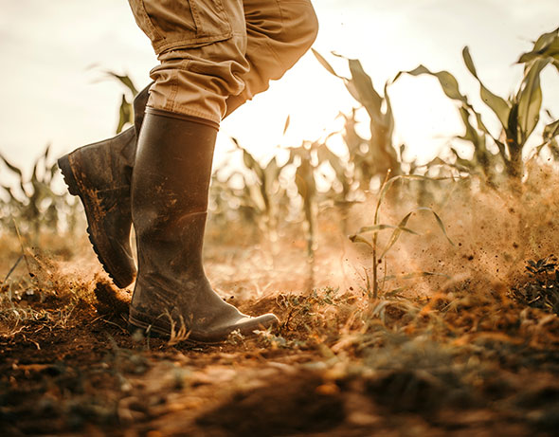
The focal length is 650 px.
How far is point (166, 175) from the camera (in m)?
1.32
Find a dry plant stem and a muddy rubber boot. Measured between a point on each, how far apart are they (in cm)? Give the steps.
Dry plant stem: at (376, 238), depth ≈ 135.4 cm
Muddy rubber boot: at (178, 235), depth ≈ 135.4 cm
Offset across the image ≈ 41.2 cm
Depth offset = 135.4 − 135.4 = 0.0 cm
Straight-line distance = √(offset across the image² + depth offset²) = √(41.2² + 0.0²) = 41.2 cm
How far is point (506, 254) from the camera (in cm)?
148.0
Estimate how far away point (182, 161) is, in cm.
132.6
